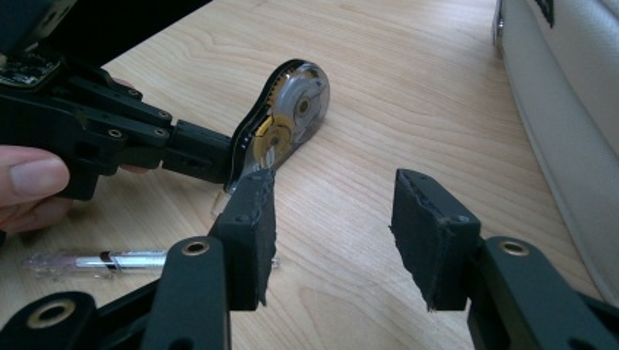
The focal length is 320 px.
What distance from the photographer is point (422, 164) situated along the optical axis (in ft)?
0.57

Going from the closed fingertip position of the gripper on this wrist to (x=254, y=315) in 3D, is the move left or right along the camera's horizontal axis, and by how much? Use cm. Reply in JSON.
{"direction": "left", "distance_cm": 3.3}

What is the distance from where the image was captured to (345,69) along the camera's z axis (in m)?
0.24

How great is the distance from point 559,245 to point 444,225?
0.10 metres

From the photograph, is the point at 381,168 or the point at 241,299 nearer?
the point at 241,299

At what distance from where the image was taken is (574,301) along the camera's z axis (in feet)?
0.18

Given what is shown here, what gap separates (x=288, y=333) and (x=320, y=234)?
0.05 m

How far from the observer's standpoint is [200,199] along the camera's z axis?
189 millimetres

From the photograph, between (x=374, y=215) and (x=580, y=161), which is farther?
(x=374, y=215)

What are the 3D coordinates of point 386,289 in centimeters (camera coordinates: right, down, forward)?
(3.4, 5.0, 13.7)

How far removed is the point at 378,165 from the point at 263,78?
0.13 m

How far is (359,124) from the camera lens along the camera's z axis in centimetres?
20.2

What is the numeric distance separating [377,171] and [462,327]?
8.4 cm

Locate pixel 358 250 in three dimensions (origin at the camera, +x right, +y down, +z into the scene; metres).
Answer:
(0.024, 0.036, 0.151)

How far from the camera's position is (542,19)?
4.71 inches

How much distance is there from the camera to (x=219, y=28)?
327mm

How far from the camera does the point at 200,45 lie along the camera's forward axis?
12.24 inches

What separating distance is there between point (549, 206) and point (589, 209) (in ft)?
0.09

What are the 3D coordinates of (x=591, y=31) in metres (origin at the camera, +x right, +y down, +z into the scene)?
(0.079, -0.040, 0.088)

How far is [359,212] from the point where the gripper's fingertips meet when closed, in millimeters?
55

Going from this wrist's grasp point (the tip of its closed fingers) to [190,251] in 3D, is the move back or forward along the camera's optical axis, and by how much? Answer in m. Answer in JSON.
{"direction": "back", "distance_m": 0.044}

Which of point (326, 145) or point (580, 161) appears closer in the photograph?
point (580, 161)

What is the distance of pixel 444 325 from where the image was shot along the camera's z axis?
124mm

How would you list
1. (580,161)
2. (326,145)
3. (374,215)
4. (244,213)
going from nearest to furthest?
1. (244,213)
2. (580,161)
3. (374,215)
4. (326,145)

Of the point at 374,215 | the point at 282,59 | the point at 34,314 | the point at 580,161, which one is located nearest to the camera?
the point at 34,314

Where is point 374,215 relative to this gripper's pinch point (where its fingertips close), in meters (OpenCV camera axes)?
(0.024, 0.014, 0.048)
